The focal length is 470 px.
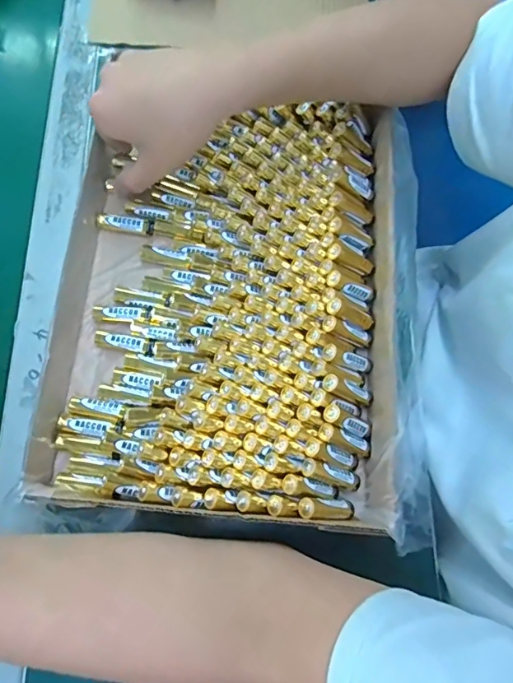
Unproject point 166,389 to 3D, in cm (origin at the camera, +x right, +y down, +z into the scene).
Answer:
(-7.0, 3.6, 36.1)

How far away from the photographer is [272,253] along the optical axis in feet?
1.29

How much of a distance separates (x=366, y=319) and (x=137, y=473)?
217 mm

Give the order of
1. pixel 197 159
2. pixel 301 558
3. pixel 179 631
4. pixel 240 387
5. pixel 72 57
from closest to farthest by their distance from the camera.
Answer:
pixel 179 631, pixel 301 558, pixel 240 387, pixel 197 159, pixel 72 57

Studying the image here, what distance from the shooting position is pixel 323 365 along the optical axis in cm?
36.9

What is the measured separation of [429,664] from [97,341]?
0.30 m

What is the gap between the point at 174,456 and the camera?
0.34 m

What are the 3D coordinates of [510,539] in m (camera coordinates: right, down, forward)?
(0.142, 0.111, 0.280)

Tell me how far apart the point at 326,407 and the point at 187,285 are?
0.496ft

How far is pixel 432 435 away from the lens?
1.334 feet

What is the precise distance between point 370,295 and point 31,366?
28.9cm

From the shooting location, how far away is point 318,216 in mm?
399

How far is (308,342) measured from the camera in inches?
14.78

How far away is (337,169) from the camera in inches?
15.94

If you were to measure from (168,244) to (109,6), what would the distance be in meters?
0.30

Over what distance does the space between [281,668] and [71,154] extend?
1.437 feet

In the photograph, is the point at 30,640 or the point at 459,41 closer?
the point at 30,640

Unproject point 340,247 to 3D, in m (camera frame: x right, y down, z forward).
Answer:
(0.069, -0.079, 0.390)

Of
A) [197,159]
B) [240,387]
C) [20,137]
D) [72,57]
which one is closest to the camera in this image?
[240,387]

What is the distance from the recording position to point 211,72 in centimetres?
32.1

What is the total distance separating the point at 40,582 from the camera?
256 mm

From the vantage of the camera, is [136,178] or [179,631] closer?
[179,631]

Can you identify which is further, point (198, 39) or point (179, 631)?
point (198, 39)
